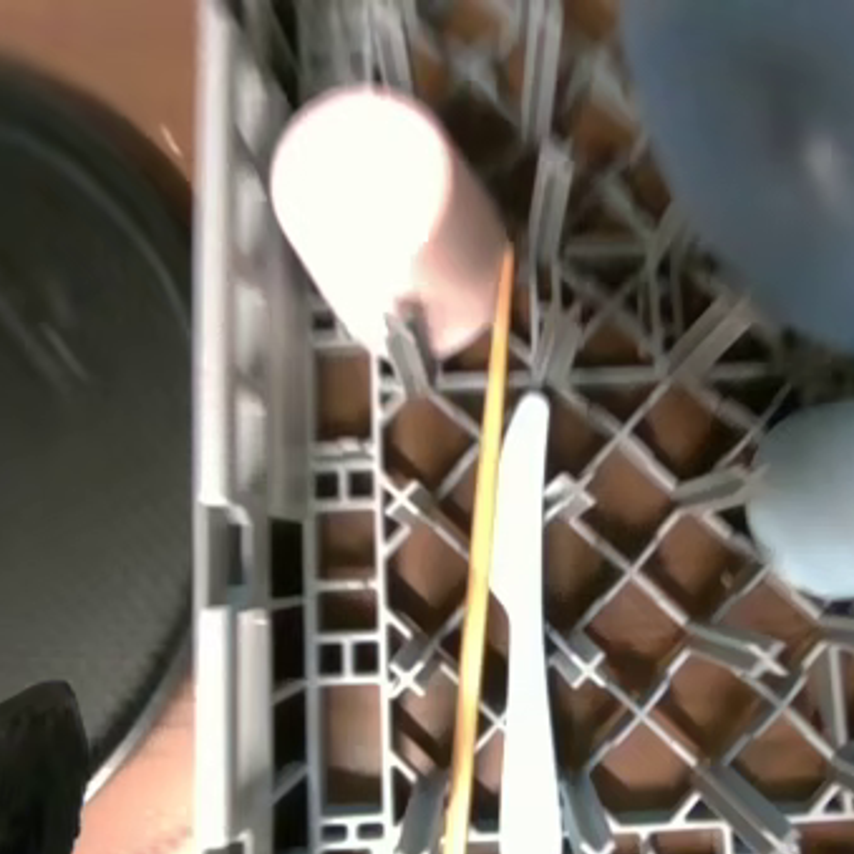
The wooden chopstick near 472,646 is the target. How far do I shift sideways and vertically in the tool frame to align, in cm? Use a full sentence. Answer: To center the wooden chopstick near 472,646 on the tool axis, the gripper moves 1.1 centimeters to the left and 11.2 centimeters down.
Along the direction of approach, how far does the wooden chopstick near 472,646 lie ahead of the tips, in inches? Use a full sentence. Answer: For the fingertips to be even with the wooden chopstick near 472,646, the arm must advance 6.4 inches.
